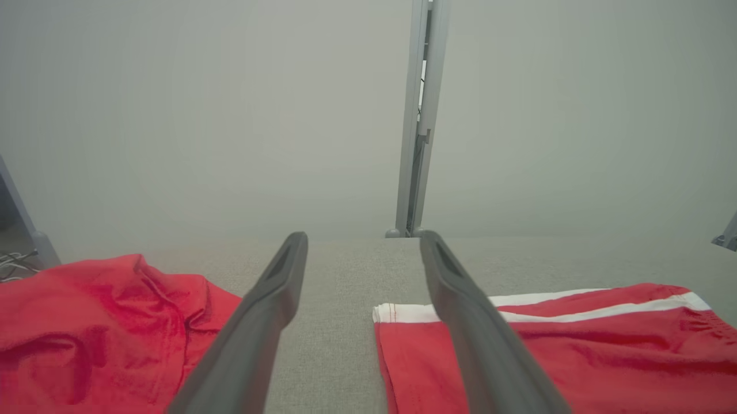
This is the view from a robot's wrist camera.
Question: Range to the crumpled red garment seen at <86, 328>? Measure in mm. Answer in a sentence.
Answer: Along the camera's viewing axis, the crumpled red garment seen at <86, 328> is 192 mm out.

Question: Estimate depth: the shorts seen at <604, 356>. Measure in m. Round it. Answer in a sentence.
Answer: The camera sees the shorts seen at <604, 356> at a depth of 0.21 m.

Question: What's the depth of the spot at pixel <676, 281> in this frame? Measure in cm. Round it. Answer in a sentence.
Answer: The spot at pixel <676, 281> sits 37 cm from the camera.

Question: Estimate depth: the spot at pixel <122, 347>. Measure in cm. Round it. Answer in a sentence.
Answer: The z-distance from the camera to the spot at pixel <122, 347> is 21 cm.

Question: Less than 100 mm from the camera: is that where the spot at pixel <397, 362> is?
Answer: Nope

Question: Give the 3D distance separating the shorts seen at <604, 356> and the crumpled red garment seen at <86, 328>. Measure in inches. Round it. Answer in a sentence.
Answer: A straight line from the shorts seen at <604, 356> to the crumpled red garment seen at <86, 328> would be 15 in long.

